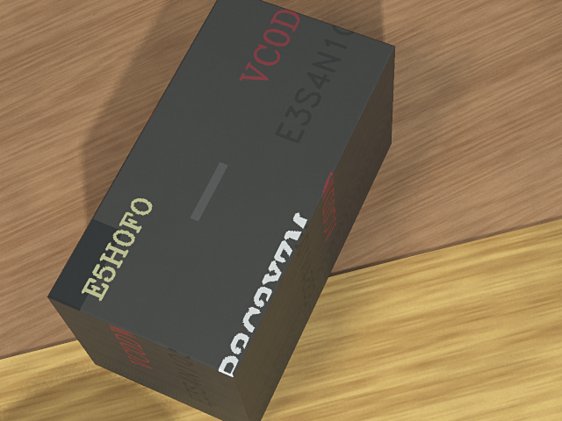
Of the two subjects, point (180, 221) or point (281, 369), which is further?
point (281, 369)

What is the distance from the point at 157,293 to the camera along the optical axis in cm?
37.4

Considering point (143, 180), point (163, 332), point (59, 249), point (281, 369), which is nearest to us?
point (163, 332)

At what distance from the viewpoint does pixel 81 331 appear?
40.1 cm

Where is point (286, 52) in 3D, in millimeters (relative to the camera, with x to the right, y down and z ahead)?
(2, -57, 411)

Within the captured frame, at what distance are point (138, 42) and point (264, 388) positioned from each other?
0.179 metres

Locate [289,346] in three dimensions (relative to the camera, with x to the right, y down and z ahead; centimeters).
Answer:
(0.3, 5.1, 42.8)

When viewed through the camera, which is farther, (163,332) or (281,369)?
(281,369)

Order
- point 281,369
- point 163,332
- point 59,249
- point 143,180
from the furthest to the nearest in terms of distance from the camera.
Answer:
point 59,249 → point 281,369 → point 143,180 → point 163,332

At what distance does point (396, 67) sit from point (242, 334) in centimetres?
17.6

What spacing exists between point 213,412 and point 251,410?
23mm

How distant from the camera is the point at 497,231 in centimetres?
45.9

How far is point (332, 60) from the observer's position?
408 millimetres

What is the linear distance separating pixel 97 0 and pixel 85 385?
0.599 ft

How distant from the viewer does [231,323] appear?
1.207 ft

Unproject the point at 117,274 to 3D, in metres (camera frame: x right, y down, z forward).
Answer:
(-0.054, 0.021, 0.378)

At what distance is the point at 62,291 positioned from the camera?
0.377m

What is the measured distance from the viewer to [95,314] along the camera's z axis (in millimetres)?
372

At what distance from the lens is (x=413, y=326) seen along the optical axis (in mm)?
442

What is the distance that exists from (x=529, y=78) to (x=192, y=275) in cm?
19.3

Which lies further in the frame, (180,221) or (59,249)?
(59,249)

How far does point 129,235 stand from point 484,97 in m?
0.180

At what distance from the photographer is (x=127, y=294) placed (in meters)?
0.375
